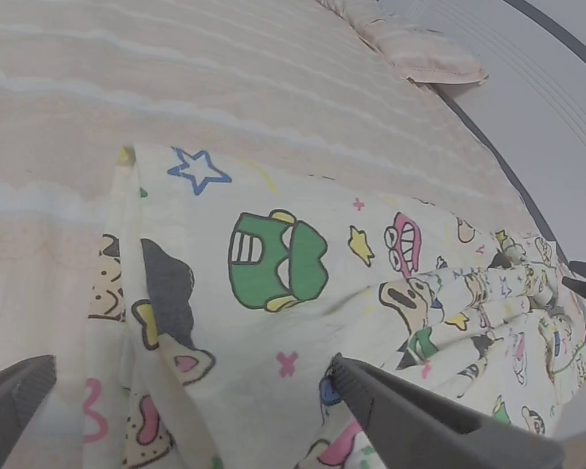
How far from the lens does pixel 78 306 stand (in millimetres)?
77

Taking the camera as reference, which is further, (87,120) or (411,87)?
(411,87)

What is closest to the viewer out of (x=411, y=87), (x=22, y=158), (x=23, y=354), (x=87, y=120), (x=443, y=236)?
(x=23, y=354)

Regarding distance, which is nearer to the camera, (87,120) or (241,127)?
(87,120)

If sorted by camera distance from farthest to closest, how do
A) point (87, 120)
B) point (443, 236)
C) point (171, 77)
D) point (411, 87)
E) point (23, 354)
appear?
1. point (411, 87)
2. point (443, 236)
3. point (171, 77)
4. point (87, 120)
5. point (23, 354)

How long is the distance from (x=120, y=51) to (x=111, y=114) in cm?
7.7

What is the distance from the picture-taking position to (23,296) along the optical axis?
0.217 feet

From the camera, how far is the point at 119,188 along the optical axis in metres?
0.108

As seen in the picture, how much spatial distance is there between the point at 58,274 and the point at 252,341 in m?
0.070

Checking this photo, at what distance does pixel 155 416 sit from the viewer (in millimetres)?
73

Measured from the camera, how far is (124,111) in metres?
0.132

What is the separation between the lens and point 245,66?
0.246 meters

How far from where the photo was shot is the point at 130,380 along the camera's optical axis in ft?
0.250

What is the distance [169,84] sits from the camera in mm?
167

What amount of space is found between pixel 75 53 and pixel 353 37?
789 millimetres

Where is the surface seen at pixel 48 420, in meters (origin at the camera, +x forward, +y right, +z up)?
(0.055, -0.062, -0.054)

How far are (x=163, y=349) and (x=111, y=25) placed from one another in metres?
0.243

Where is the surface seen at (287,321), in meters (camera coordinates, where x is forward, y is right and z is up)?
(0.111, -0.001, -0.032)

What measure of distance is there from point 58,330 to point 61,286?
1.5 centimetres

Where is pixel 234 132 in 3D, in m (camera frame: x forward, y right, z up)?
(0.177, -0.034, 0.063)

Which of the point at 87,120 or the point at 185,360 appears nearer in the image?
the point at 185,360

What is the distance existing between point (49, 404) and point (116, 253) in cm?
5.6

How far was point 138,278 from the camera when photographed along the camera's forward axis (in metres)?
0.093
